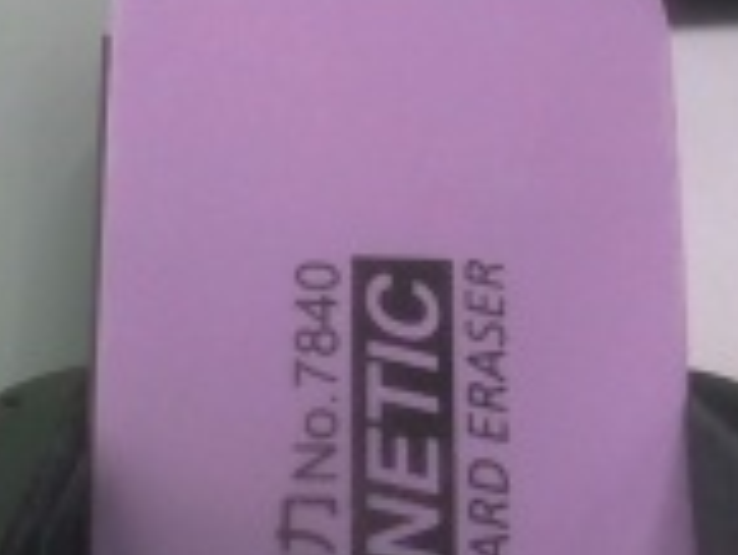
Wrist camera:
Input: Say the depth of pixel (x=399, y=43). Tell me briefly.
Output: Maybe 0.086 metres.
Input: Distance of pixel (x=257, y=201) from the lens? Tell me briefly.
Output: 0.082 metres.
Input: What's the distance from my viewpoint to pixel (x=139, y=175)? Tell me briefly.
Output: Roughly 0.082 metres from the viewpoint.
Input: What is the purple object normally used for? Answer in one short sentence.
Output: It is normally used for wiping writing off a board.
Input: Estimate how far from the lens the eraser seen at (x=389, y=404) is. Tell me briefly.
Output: It's 0.079 metres away.
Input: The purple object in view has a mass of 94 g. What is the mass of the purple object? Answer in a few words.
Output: 94 g
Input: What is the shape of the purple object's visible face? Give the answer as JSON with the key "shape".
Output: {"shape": "roughly rectangular"}
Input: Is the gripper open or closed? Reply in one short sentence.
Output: The gripper's state can't be judged for certain, as only dark parts show at the left and right edges.
